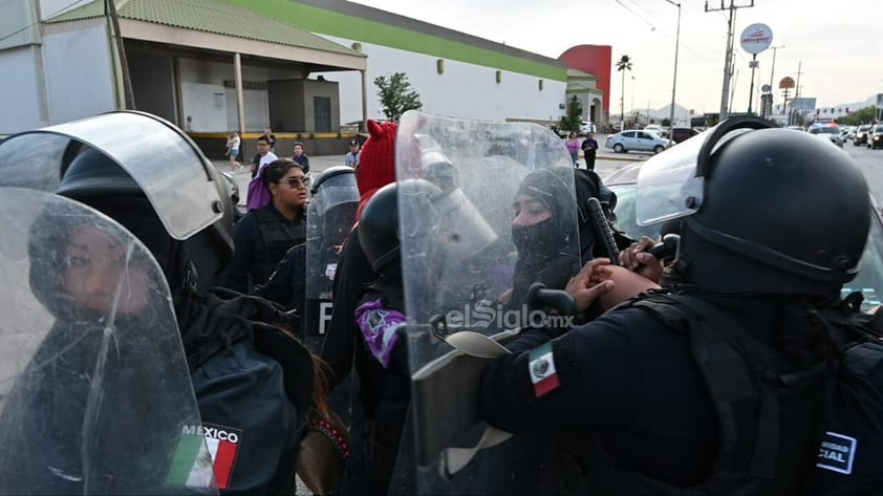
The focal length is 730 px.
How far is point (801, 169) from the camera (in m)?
1.195
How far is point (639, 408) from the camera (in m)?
1.145
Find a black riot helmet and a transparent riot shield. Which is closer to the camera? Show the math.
Black riot helmet: pixel (774, 216), depth: about 117.9 cm
Transparent riot shield: pixel (326, 245), depth: about 249.0 cm
Compare the depths: 117.9 < 249.0
Closer: black riot helmet
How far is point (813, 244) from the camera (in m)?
1.177
